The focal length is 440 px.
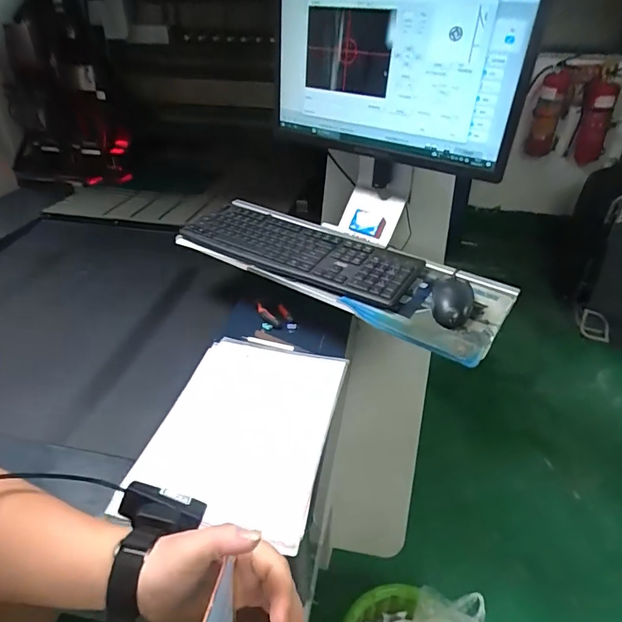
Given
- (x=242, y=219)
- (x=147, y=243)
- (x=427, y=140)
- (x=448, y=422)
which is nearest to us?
(x=427, y=140)

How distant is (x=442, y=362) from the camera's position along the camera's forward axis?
76.80 inches

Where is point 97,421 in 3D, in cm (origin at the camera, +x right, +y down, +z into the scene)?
(-37.2, 19.2, 77.1)

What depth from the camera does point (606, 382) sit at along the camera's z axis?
1.931m

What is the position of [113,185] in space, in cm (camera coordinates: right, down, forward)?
(-61.0, -38.9, 137.0)

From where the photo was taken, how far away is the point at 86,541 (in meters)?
0.331

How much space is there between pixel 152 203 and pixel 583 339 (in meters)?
2.004

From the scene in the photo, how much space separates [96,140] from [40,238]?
43.5 cm

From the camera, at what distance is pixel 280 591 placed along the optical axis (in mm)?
307

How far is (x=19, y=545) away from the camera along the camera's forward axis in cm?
31.7

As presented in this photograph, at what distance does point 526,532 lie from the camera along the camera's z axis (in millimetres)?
1337

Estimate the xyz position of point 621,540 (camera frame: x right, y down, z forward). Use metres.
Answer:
(0.952, 0.706, 1.362)

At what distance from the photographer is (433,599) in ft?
3.128

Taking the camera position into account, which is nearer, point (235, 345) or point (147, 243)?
point (235, 345)

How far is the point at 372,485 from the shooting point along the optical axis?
3.924ft

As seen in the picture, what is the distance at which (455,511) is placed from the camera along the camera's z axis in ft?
4.547

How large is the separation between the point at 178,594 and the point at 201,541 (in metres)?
0.046

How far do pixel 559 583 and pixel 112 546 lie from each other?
1.389 m

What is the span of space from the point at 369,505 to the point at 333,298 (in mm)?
744

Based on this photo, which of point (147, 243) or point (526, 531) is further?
point (526, 531)

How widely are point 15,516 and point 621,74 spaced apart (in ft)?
9.546

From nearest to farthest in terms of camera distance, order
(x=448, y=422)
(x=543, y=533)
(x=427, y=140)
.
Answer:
(x=427, y=140) → (x=543, y=533) → (x=448, y=422)

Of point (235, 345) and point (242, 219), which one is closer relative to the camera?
point (235, 345)
